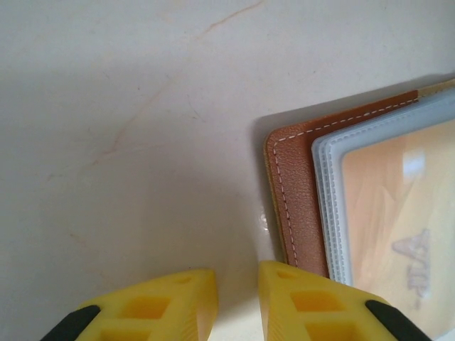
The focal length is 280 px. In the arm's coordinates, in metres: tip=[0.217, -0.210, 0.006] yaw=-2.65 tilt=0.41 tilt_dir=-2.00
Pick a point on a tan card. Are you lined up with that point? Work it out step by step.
Tan card: pixel (387, 213)
Where the gripper would land: (232, 274)
Offset right in the picture ≈ 0.055 m
Offset up in the picture ≈ 0.017 m
Picture right, in the arm's axes = (cos(yaw), sin(yaw)) = (cos(-2.65), sin(-2.65)) = (-0.882, -0.472)
Picture up, in the arm's axes = (-sin(yaw), cos(yaw)) = (0.472, -0.882)
Move = offset right × picture right + offset up × picture up = 0.055 × (-0.882, -0.472) + 0.017 × (0.472, -0.882) = (-0.040, -0.041) m
Goal = tip + move = (0.217, -0.210) + (-0.040, -0.041) = (0.177, -0.251) m
Distance to move = √((-0.040)² + (-0.041)²) = 0.057 m
Lined up (within 0.02 m)? 0.057 ≥ 0.02, so no
